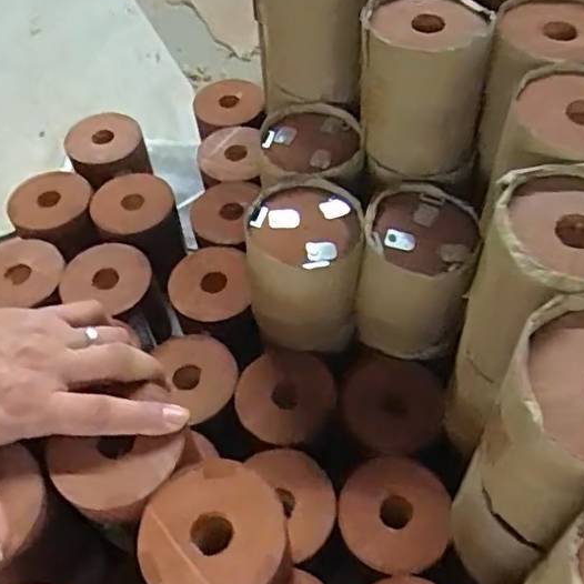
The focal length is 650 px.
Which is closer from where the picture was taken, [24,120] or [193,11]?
[24,120]

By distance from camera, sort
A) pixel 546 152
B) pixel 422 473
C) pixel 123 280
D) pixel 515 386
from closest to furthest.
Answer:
pixel 515 386 < pixel 546 152 < pixel 422 473 < pixel 123 280

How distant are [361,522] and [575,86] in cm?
31.4

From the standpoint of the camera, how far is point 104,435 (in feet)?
1.273

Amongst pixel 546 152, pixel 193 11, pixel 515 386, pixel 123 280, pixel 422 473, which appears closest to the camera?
pixel 515 386

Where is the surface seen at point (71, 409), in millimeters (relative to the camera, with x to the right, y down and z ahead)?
(-126, 67, 382)

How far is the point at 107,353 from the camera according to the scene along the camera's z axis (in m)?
0.403

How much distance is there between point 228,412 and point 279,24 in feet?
1.017

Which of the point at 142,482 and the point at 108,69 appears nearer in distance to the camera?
the point at 142,482

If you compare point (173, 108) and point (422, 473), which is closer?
point (422, 473)

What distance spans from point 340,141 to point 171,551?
0.320 m

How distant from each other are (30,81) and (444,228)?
2.790 ft

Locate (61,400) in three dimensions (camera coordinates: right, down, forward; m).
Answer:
(-0.131, 0.061, 0.382)

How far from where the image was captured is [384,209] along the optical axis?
0.467 meters

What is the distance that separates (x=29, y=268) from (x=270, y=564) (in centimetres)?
36.7

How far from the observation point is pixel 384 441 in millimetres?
479

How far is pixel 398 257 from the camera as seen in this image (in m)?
0.449

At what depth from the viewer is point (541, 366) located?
284mm

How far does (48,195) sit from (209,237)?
16.9 centimetres

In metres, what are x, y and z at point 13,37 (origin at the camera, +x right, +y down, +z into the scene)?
(-0.477, -0.438, 1.119)

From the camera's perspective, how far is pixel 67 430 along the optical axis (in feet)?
1.257

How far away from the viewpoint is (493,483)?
344 millimetres

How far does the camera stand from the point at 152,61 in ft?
3.575
